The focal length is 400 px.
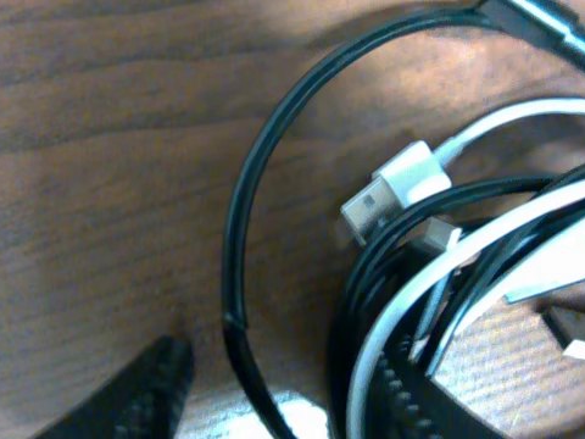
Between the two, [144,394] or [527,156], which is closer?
[144,394]

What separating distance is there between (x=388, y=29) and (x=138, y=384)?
0.09m

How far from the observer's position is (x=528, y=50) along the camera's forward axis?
3.92 inches

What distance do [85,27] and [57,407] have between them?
90 mm

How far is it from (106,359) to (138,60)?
7.1 cm

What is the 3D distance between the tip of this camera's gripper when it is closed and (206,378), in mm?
16

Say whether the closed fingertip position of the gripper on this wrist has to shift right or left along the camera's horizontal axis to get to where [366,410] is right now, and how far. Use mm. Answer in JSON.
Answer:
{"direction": "right", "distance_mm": 22}

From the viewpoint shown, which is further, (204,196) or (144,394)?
(204,196)

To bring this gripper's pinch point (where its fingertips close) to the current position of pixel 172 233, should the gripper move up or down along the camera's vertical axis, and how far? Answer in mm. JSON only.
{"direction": "up", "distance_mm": 31}

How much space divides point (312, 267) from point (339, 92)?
4.2cm

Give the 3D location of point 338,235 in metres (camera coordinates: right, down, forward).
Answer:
(0.011, 0.004, 0.098)

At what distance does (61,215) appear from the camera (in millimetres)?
88

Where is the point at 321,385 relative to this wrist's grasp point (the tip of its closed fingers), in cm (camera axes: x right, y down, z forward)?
(1.3, 0.8, 0.6)

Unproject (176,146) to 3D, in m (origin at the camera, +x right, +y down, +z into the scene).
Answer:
(-0.027, -0.017, 0.090)

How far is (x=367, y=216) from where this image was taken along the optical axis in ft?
0.31

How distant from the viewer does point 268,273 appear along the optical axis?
9.6 centimetres

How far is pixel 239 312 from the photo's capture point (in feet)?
0.31

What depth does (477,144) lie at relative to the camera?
0.10m

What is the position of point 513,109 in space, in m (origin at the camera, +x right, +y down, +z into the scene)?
(0.055, -0.027, 0.100)

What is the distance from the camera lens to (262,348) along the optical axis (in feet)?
0.32

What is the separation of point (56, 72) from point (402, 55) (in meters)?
0.08

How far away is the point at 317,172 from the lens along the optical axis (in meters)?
0.10

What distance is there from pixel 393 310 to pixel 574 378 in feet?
0.23

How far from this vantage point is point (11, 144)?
0.280 ft
